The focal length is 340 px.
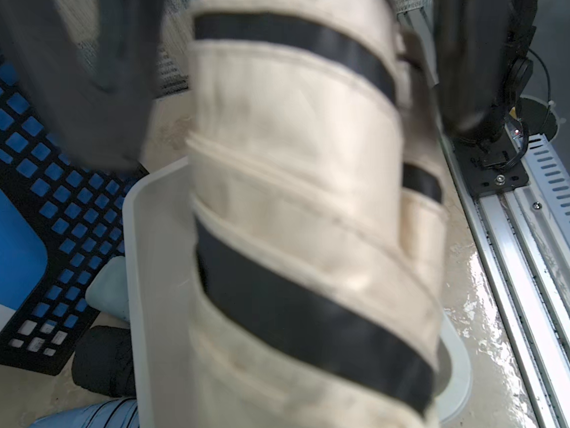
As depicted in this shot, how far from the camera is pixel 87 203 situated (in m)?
0.433

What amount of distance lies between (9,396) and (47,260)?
18.0cm

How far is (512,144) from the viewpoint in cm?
41.3

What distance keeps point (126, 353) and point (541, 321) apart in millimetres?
446

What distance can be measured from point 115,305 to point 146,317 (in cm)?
18.2

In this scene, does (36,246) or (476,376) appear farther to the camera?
(36,246)

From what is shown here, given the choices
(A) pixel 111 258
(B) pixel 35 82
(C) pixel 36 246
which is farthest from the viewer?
(A) pixel 111 258

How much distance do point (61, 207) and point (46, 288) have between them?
0.086 metres

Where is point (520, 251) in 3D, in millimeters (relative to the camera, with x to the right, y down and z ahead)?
(277, 41, 358)

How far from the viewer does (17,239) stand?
409 millimetres

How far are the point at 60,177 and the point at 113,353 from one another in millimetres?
188

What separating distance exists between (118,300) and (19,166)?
0.529 ft

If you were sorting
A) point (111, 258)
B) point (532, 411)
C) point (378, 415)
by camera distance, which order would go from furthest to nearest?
1. point (111, 258)
2. point (532, 411)
3. point (378, 415)

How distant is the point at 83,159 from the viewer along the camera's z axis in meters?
0.080

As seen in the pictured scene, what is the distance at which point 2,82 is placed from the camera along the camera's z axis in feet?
1.148

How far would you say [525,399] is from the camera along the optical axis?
0.279 m

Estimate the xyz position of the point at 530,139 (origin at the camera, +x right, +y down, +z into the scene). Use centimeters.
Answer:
(33.9, -9.7, 42.4)

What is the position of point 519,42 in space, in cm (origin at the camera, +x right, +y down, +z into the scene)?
(23.9, -16.3, 32.0)

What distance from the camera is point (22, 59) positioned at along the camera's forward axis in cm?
7.1

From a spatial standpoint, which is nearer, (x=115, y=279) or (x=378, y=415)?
(x=378, y=415)

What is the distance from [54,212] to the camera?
1.337ft

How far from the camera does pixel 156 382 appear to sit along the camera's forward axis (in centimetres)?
23.8
